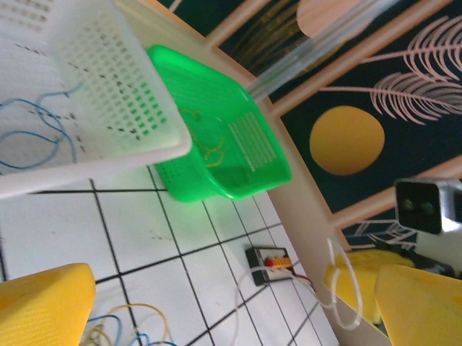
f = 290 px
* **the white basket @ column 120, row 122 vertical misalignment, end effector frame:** Down by 0.03 metres.
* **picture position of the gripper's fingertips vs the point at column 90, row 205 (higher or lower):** Lower.
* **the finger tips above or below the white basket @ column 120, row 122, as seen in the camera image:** Below.
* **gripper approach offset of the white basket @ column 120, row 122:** 0.29 metres.
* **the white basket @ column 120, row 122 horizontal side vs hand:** Left.
